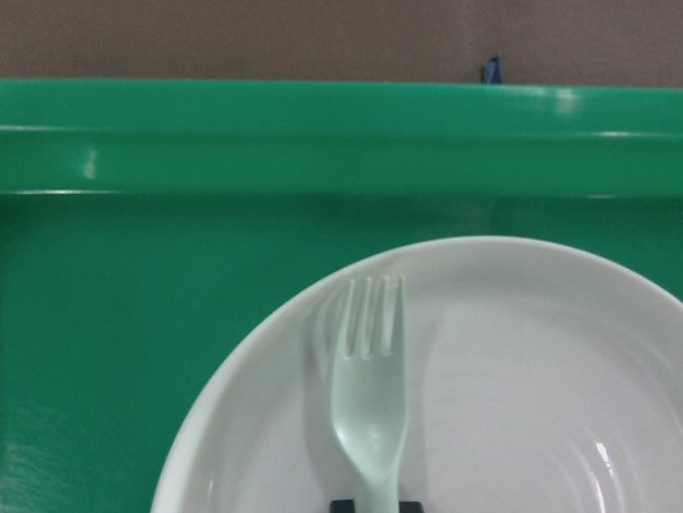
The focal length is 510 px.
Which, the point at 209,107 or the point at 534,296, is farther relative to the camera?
the point at 534,296

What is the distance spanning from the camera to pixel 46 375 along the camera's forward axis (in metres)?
0.152

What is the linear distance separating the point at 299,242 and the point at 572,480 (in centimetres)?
11.1

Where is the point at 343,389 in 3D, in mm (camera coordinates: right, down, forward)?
(0, 39, 147)

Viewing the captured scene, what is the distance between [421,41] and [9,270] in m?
0.147

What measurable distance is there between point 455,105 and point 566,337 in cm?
7.8

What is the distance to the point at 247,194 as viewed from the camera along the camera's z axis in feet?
0.514

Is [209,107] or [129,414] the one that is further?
[129,414]

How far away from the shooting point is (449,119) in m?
0.133

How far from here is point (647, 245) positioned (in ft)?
0.532

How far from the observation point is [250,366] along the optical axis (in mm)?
142

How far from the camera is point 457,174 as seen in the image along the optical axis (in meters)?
0.151

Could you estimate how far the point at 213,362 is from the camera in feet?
0.508

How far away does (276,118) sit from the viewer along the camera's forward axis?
131 mm

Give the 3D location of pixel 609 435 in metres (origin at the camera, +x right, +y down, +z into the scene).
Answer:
(0.083, 0.055, 0.155)

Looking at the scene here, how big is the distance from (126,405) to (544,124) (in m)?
0.145

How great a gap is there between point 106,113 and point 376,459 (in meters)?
0.119

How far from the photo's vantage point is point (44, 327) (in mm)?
153

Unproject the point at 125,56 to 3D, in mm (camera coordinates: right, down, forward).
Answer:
(-68, -63, 160)

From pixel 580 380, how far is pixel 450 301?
4.8cm
